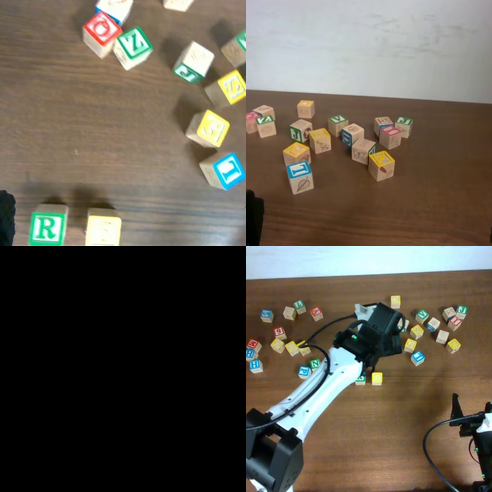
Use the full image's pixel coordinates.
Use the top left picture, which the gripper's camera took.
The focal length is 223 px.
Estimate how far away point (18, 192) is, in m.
0.230
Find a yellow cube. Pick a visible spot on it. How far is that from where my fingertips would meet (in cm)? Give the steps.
Where the fingertips would meet: pixel (121, 201), depth ~ 9.5 cm
Yellow cube: pixel (103, 230), depth ~ 21.0 cm
Ahead = object depth - fingertip depth = 21.0 - 9.5 = 11.5 cm
Right of the fingertips ~ -1.8 cm
Down from the fingertips ~ 6.8 cm
Total distance = sqrt(ahead**2 + right**2 + down**2) = sqrt(11.5**2 + (-1.8)**2 + 6.8**2) = 13.5 cm
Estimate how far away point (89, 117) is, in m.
0.252
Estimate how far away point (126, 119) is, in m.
0.258
